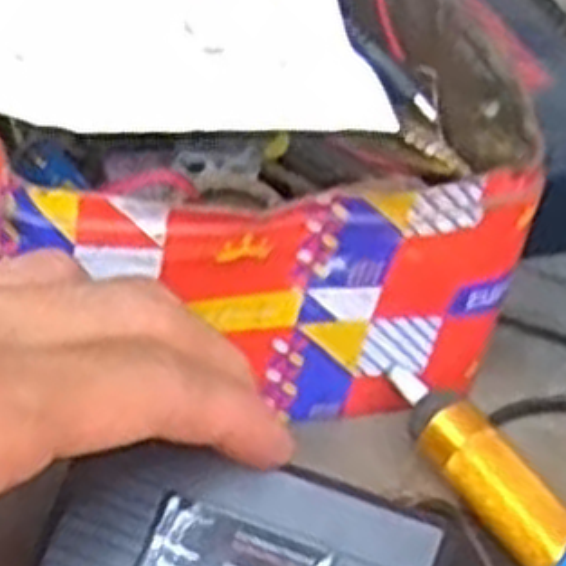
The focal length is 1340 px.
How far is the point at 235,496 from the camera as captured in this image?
295mm

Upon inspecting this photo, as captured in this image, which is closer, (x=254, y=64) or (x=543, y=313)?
(x=254, y=64)

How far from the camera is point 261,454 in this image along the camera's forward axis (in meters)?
0.29

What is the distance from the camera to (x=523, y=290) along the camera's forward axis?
44.5cm

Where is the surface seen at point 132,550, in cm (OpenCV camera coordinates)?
(-3.3, 5.9, 29.0)

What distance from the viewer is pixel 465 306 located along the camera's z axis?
376 millimetres

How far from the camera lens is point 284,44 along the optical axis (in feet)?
1.30

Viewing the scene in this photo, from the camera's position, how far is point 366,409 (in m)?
0.39

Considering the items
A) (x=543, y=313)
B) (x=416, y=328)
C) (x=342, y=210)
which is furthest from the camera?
(x=543, y=313)

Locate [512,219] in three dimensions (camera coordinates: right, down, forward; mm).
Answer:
(60, -16, 362)

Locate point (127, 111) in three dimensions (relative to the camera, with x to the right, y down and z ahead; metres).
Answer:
(-0.041, -0.045, 0.355)

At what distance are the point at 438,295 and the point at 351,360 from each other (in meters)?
0.03

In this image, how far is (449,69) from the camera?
1.436 feet

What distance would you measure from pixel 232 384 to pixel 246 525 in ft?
0.12

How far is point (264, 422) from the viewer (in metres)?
0.28

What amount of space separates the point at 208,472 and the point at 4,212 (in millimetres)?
81

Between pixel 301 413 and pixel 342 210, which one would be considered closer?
pixel 342 210

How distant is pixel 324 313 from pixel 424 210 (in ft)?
0.14

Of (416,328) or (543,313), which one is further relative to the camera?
(543,313)

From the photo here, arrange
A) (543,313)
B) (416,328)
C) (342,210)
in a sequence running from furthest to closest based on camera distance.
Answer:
(543,313), (416,328), (342,210)

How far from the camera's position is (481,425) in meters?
0.36

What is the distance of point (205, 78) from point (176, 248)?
0.07 metres

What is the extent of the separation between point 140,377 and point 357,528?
0.07 meters
